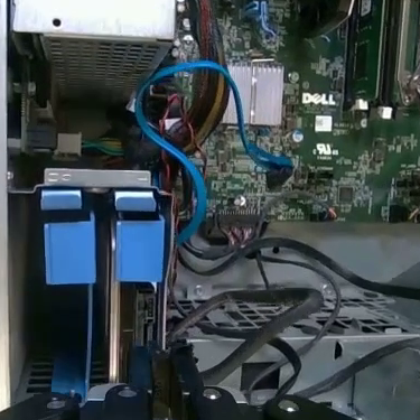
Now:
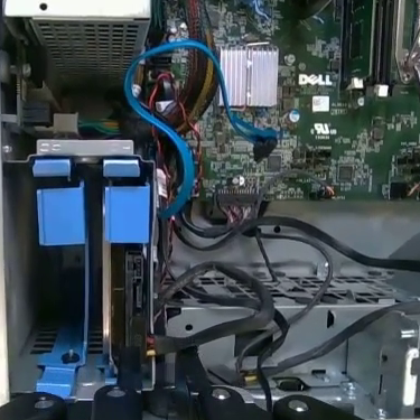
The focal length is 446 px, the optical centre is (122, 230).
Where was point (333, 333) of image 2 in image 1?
[341, 365]
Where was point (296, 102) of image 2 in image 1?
[299, 121]
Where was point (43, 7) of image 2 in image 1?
[56, 23]
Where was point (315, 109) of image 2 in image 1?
[318, 129]
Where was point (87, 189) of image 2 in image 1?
[97, 223]
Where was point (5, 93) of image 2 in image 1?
[8, 114]
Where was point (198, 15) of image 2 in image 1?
[210, 31]
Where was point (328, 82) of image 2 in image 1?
[331, 101]
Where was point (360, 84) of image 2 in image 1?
[365, 106]
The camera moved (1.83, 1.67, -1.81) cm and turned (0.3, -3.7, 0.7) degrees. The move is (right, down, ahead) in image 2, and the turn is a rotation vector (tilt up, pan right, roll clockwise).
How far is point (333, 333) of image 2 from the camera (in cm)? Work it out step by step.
Match in image 1: (341, 365)
Lens distortion: small
Without the rotation = (341, 365) rotated by (-0.3, 3.7, -0.7) degrees = (380, 369)
Disparity in x = 380 - 333 = 47 px
Pixels from centre = 380 - 122 = 258 px
Depth = (focal length · move right - pixels from centre · move ahead) / disparity = (446 · 1.83 - 258 · (-1.81)) / 47 = (816.18 - (-466.98)) / 47 = 1283.16 / 47 = 27.3 cm
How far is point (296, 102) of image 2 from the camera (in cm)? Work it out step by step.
Match in image 1: (299, 121)
Lens distortion: small
Without the rotation = (299, 121) rotated by (-0.3, 3.7, -0.7) degrees = (332, 118)
Disparity in x = 332 - 296 = 36 px
Pixels from centre = 332 - 122 = 210 px
Depth = (focal length · move right - pixels from centre · move ahead) / disparity = (446 · 1.83 - 210 · (-1.81)) / 36 = (816.18 - (-380.1)) / 36 = 1196.28 / 36 = 33.2 cm
